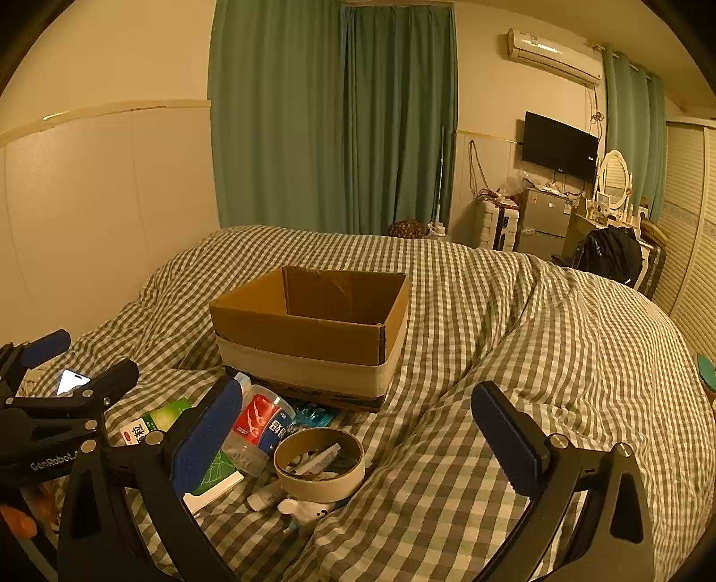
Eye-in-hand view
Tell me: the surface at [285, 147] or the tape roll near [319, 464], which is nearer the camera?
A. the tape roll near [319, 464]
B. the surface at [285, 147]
A.
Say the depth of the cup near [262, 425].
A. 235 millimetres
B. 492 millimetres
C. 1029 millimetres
A.
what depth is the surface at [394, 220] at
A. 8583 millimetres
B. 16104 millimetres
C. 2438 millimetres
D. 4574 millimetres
C.
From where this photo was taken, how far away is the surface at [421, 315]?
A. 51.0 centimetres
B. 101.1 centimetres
A.
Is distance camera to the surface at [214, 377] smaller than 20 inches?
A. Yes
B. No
A.
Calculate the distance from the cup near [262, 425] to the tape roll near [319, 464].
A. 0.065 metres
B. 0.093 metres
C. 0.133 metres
A.
